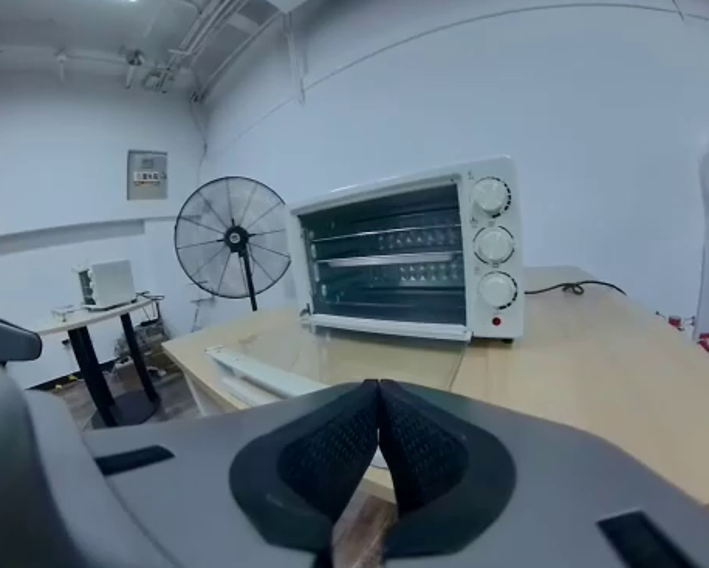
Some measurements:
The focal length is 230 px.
Q1. In this photo, does point (369,76) lie less than 66 centimeters from the point the shot was taken from?
A1. No.

Q2. How far away from the viewer does the oven at (406,256) sit? Use cm. A rough figure will do. Reply in plain English.
A2. The z-distance from the camera to the oven at (406,256) is 38 centimeters.

Q3. Which is closer to where the photo was taken from, point (284,71) or point (370,51)? Reply in plain English.
A3. From the camera's viewpoint, the closer of point (284,71) and point (370,51) is point (370,51).

Q4. Say which is more distant from the camera: point (359,211) or point (189,95). Reply in plain English.
A4. Checking point (359,211) against point (189,95), the farther from the camera turns out to be point (189,95).

